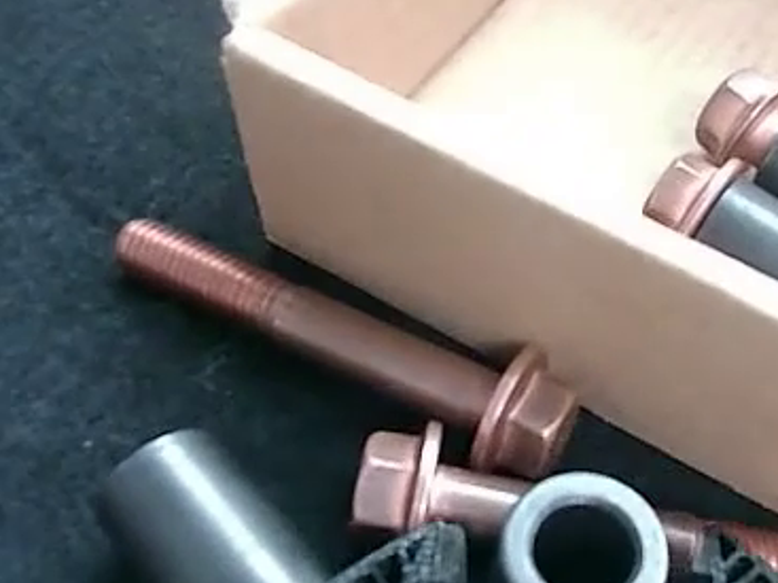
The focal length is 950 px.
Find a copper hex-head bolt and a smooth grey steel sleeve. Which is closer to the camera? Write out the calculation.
Copper hex-head bolt: pixel (518, 410), depth: about 13.5 cm
Smooth grey steel sleeve: pixel (225, 562), depth: about 11.4 cm
Depths: 11.4 < 13.5
Closer: smooth grey steel sleeve
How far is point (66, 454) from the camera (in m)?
0.13
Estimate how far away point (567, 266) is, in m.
0.12
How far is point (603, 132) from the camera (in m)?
0.18
